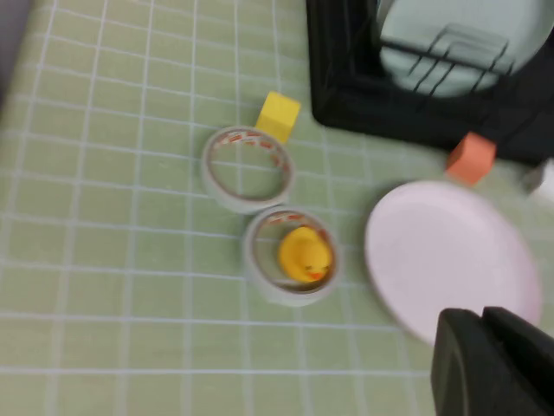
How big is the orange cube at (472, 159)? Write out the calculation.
True span: about 4.4 cm
Edges: (454, 150), (491, 168)
Apparent span = sqrt((491 - 454)^2 + (168 - 150)^2) = 41 px
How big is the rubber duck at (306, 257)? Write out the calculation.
True span: about 4.9 cm
Edges: (285, 236), (324, 275)
Apparent span = sqrt((324 - 285)^2 + (275 - 236)^2) = 55 px
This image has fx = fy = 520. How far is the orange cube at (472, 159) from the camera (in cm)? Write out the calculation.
Distance = focal length * true span / apparent span = 520 * 4.4 / 41 = 55.8 cm
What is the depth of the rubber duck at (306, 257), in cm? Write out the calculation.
Distance = focal length * true span / apparent span = 520 * 4.9 / 55 = 46.3 cm
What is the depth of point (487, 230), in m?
0.574
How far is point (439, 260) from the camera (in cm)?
53.3
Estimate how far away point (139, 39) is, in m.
0.567
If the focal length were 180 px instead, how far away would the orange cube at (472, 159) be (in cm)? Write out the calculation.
Distance = focal length * true span / apparent span = 180 * 4.4 / 41 = 19.3 cm
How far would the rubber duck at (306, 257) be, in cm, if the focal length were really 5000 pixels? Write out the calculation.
Distance = focal length * true span / apparent span = 5000 * 4.9 / 55 = 445.5 cm
